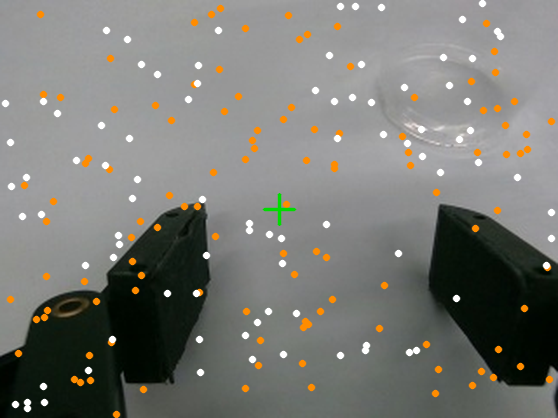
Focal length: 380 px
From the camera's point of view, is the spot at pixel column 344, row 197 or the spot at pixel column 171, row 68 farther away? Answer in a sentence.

When the spot at pixel column 171, row 68 and the spot at pixel column 344, row 197 are compared by camera distance, the farther is the spot at pixel column 171, row 68.

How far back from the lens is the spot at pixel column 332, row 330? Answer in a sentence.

From the viewpoint of this photo, the spot at pixel column 332, row 330 is 5.8 inches away.

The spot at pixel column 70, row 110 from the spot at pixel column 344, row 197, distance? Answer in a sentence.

The straight-line distance between the spot at pixel column 70, row 110 and the spot at pixel column 344, row 197 is 5.8 inches.

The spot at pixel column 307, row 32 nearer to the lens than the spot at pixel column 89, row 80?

no

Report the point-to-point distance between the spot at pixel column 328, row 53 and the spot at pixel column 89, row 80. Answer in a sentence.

The straight-line distance between the spot at pixel column 328, row 53 and the spot at pixel column 89, row 80 is 5.6 inches.

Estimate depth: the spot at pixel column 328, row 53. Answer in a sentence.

The camera is separated from the spot at pixel column 328, row 53 by 9.4 inches.

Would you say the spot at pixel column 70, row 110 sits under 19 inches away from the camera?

yes

